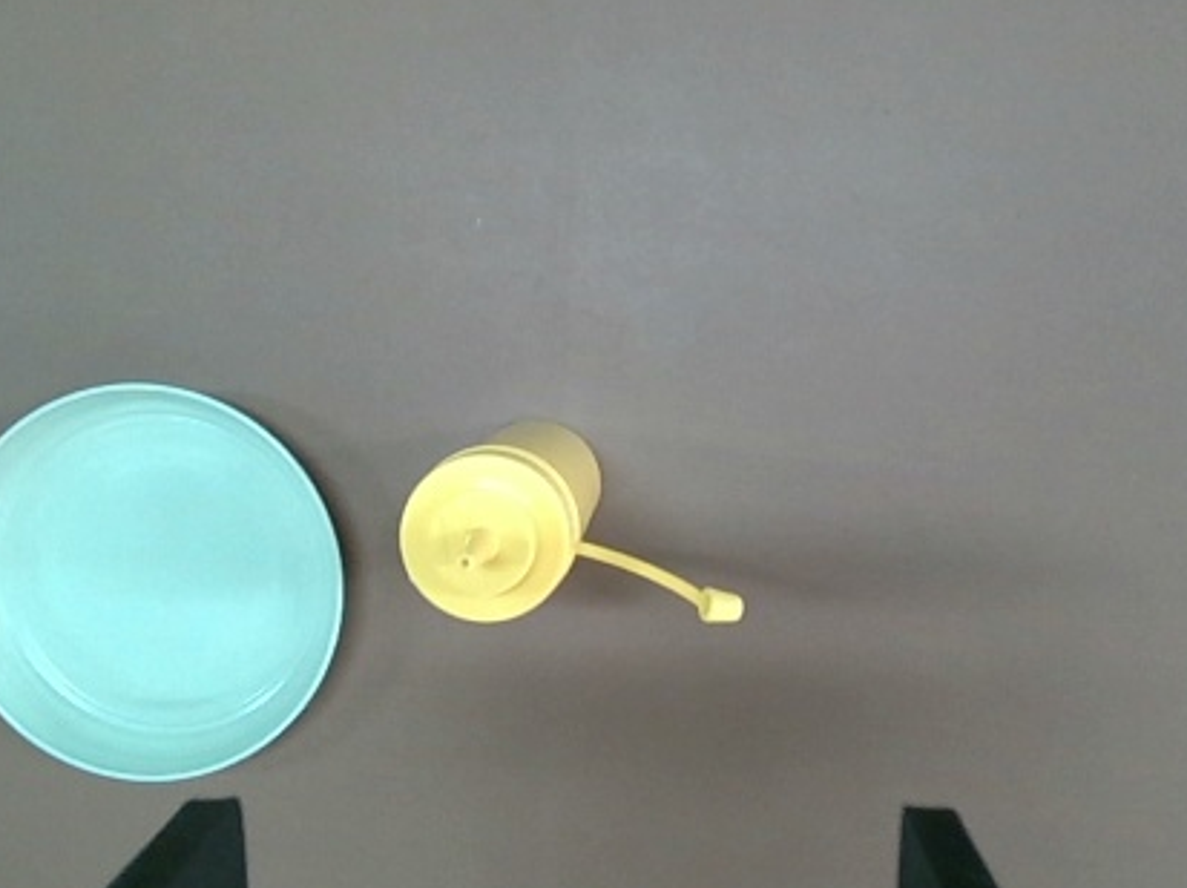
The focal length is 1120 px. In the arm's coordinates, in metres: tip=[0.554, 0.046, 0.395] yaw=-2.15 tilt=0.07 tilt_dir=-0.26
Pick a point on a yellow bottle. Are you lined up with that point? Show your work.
Yellow bottle: at (492, 524)
Going straight down, the gripper lands at: (635, 564)
Gap right in the picture ≈ -0.050 m
Gap up in the picture ≈ 0.016 m
Picture right, in the arm's axes = (cos(yaw), sin(yaw)) = (cos(-2.15), sin(-2.15)) = (-0.547, -0.837)
Picture up, in the arm's axes = (-sin(yaw), cos(yaw)) = (0.837, -0.547)
Move = gap right * picture right + gap up * picture up = -0.050 * (-0.547, -0.837) + 0.016 * (0.837, -0.547) = (0.041, 0.033) m
Goal = tip + move = (0.554, 0.046) + (0.041, 0.033) = (0.595, 0.079) m
Length of the move = sqrt(0.041^2 + 0.033^2) = 0.053 m
Lined up (within 0.02 m)? 0.053 >= 0.02, so no
